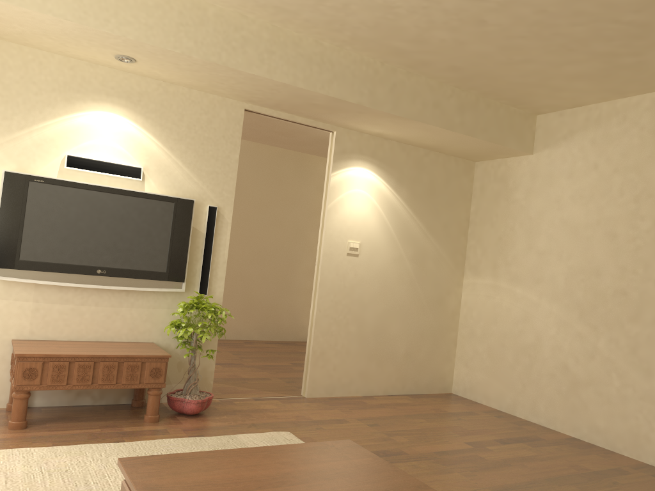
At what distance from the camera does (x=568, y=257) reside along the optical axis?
5235 millimetres

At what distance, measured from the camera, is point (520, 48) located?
13.6 ft

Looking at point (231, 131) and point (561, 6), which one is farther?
point (231, 131)

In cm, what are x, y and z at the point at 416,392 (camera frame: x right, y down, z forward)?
(94, 156, 605)

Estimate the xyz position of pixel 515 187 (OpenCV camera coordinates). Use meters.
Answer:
(1.94, -0.61, 5.86)

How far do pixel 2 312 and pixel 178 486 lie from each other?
111 inches

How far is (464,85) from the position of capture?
16.7 ft

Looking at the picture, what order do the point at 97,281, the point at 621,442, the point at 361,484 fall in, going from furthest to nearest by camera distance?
the point at 621,442 → the point at 97,281 → the point at 361,484

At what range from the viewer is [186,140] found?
4.69 meters

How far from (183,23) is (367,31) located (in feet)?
4.27

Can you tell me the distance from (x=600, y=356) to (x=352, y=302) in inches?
88.5

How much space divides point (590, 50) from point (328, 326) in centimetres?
319

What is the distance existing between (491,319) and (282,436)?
2.81m

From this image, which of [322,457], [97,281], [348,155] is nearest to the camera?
[322,457]

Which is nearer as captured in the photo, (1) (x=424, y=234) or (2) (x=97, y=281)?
(2) (x=97, y=281)

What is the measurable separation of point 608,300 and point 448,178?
6.89 ft

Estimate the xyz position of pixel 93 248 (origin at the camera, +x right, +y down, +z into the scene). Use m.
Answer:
(-1.75, 0.02, 4.24)

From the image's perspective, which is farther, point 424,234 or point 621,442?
point 424,234

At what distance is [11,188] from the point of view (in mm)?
3953

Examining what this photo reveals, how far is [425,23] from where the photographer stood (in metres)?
3.91

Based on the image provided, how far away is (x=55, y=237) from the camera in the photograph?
4108 millimetres

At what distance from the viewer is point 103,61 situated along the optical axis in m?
4.22

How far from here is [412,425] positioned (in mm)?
4803
